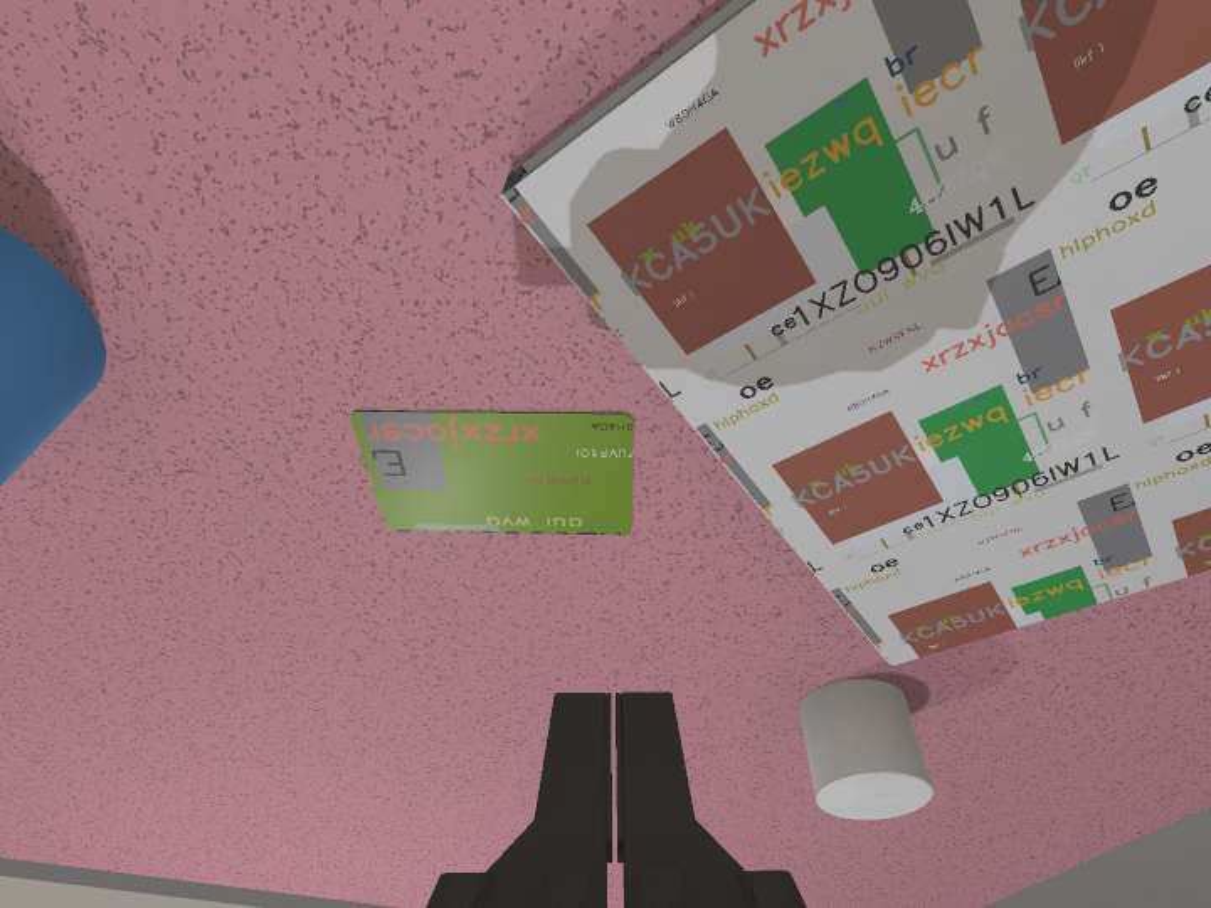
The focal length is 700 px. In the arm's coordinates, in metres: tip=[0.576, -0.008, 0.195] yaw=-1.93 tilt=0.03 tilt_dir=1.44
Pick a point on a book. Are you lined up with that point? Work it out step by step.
Book: pixel (920, 290)
Spot straight below the gripper: (621, 378)
Offset right in the image ≈ 0.070 m
Offset up in the image ≈ 0.036 m
Image right, in the arm's axes = (cos(yaw), sin(yaw)) = (cos(-1.93), sin(-1.93)) = (-0.352, -0.936)
Image up, in the arm's axes = (-sin(yaw), cos(yaw)) = (0.936, -0.352)
Move = offset right × image right + offset up × image up = 0.070 × (-0.352, -0.936) + 0.036 × (0.936, -0.352) = (0.009, -0.078) m
Goal = tip + move = (0.576, -0.008) + (0.009, -0.078) = (0.585, -0.086) m
Distance to move = √(0.009² + (-0.078)²) = 0.079 m
Lined up (within 0.02 m)? 0.079 ≥ 0.02, so no
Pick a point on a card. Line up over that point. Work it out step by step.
Card: pixel (500, 471)
Spot straight below the gripper: (621, 378)
Offset right in the image ≈ -0.040 m
Offset up in the image ≈ -0.036 m
Image right, in the arm's axes = (cos(yaw), sin(yaw)) = (cos(-1.93), sin(-1.93)) = (-0.352, -0.936)
Image up, in the arm's axes = (-sin(yaw), cos(yaw)) = (0.936, -0.352)
Move = offset right × image right + offset up × image up = -0.040 × (-0.352, -0.936) + (-0.036) × (0.936, -0.352) = (-0.020, 0.050) m
Goal = tip + move = (0.576, -0.008) + (-0.020, 0.050) = (0.556, 0.042) m
Distance to move = √((-0.020)² + 0.050²) = 0.054 m
Lined up before the move (within 0.02 m)? 0.054 ≥ 0.02, so no
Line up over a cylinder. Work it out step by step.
Cylinder: pixel (863, 750)
Spot straight below the gripper: (621, 378)
Offset right in the image ≈ 0.097 m
Offset up in the image ≈ -0.159 m
Image right, in the arm's axes = (cos(yaw), sin(yaw)) = (cos(-1.93), sin(-1.93)) = (-0.352, -0.936)
Image up, in the arm's axes = (-sin(yaw), cos(yaw)) = (0.936, -0.352)
Move = offset right × image right + offset up × image up = 0.097 × (-0.352, -0.936) + (-0.159) × (0.936, -0.352) = (-0.183, -0.035) m
Goal = tip + move = (0.576, -0.008) + (-0.183, -0.035) = (0.393, -0.043) m
Distance to move = √((-0.183)² + (-0.035)²) = 0.186 m
Lined up before the move (within 0.02 m)? 0.186 ≥ 0.02, so no
